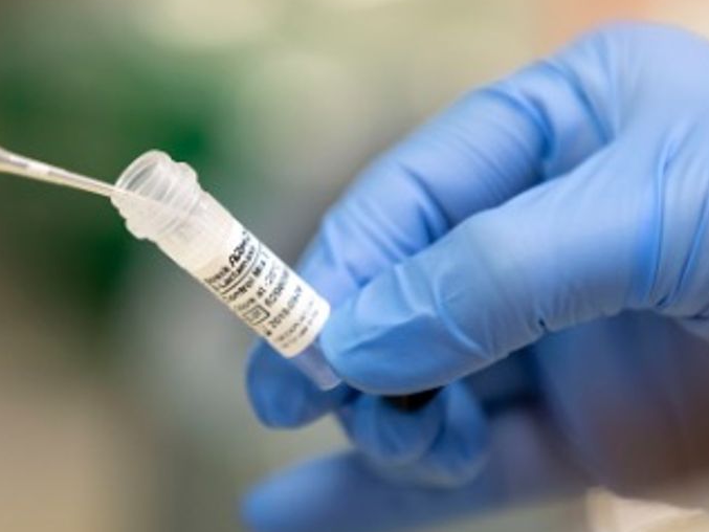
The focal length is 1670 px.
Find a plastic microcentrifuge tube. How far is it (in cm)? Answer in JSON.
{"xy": [224, 259], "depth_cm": 25.5}
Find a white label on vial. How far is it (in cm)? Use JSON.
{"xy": [265, 293], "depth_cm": 25.9}
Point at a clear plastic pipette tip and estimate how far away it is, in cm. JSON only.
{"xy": [2, 160], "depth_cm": 24.9}
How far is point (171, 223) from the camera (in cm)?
25.4
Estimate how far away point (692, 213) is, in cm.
27.0
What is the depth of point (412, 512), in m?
0.33
